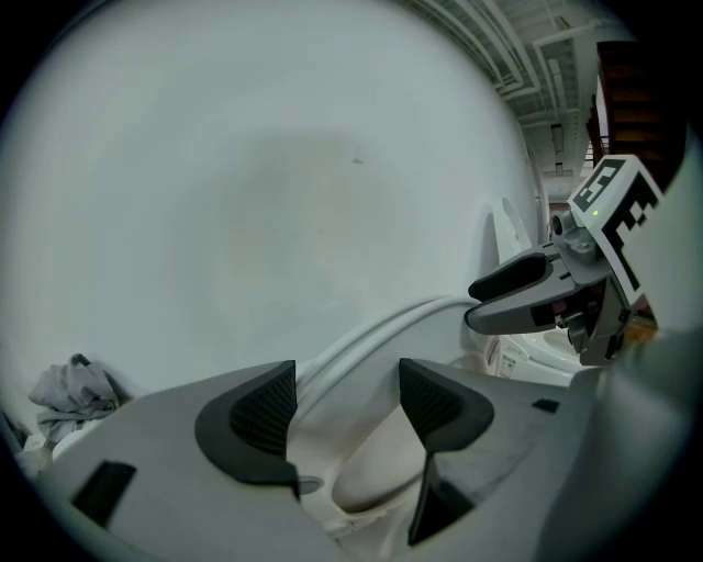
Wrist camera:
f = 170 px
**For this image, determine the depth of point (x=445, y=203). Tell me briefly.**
Roughly 0.453 metres.

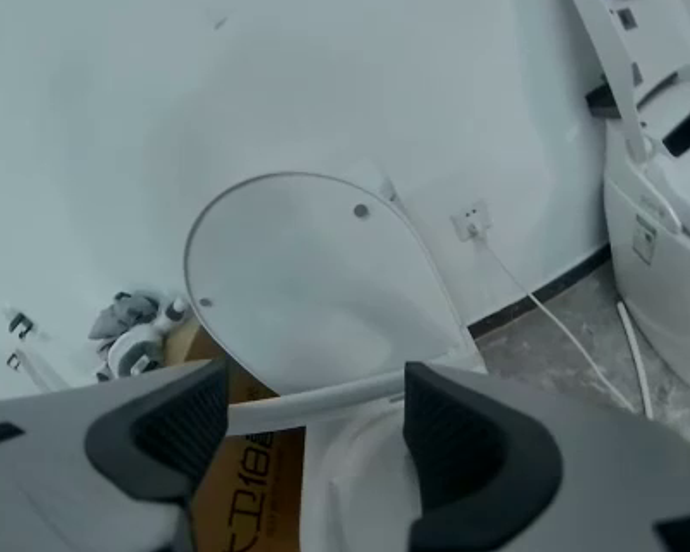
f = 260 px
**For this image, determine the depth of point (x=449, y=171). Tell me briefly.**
Roughly 0.488 metres.

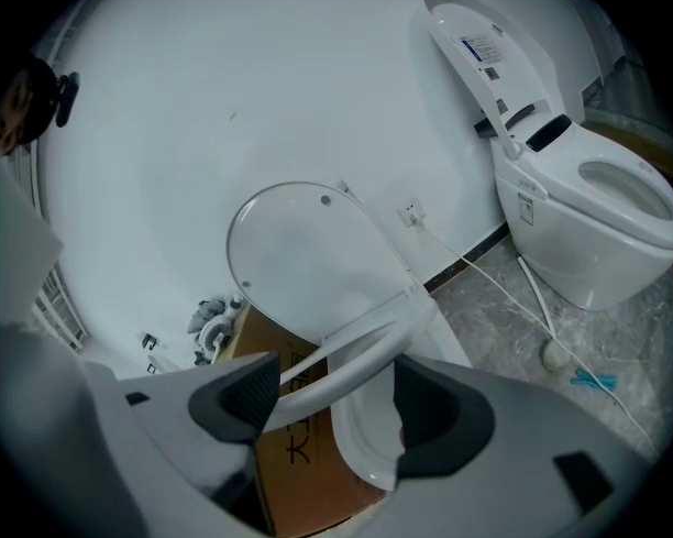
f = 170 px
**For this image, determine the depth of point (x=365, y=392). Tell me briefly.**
Roughly 0.425 metres.

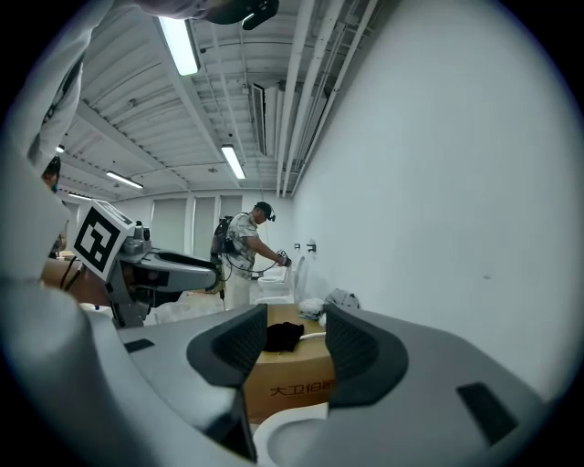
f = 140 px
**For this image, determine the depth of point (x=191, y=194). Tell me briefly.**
Roughly 3.705 metres.

